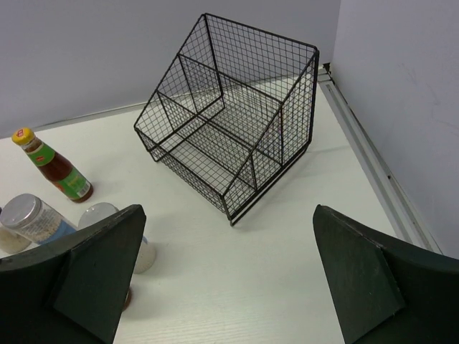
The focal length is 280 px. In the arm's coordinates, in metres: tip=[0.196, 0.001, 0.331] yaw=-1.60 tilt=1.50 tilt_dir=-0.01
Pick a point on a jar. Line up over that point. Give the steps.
Jar: pixel (26, 215)
Where the gripper would land: (266, 319)
Error right in the picture ~ -0.338 m
Error up in the picture ~ 0.121 m
Picture right, in the arm's axes = (cos(yaw), sin(yaw)) = (cos(-1.60), sin(-1.60)) = (-0.029, -1.000)
Picture up, in the arm's axes = (-sin(yaw), cos(yaw)) = (1.000, -0.029)
Move = error right * picture right + error up * picture up = -0.338 * (-0.029, -1.000) + 0.121 * (1.000, -0.029) = (0.131, 0.334) m
New position = tip + move = (0.196, 0.001) + (0.131, 0.334) = (0.327, 0.335) m
Distance to move = sqrt(0.131**2 + 0.334**2) = 0.359 m
Lined up to begin with (within 0.02 m)? 0.359 >= 0.02, so no
